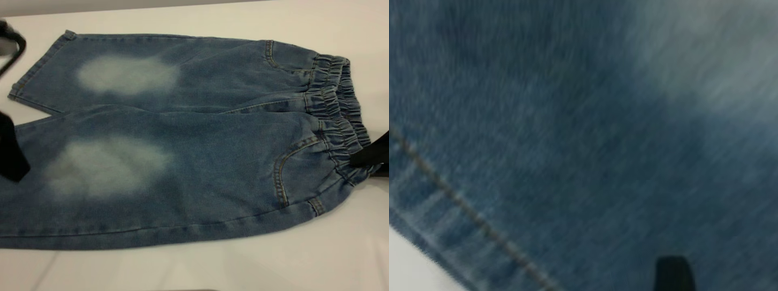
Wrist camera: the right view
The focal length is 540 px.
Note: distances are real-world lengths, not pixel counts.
Distance (the point at column 658, row 252, the point at column 526, row 25):
76 mm.
depth reading for the point at column 658, row 252:
161 mm.
measured distance the point at column 524, row 109 to the hem stitching @ column 460, row 205:
34 mm.
the hem stitching @ column 460, row 205 depth estimate:
159 mm.
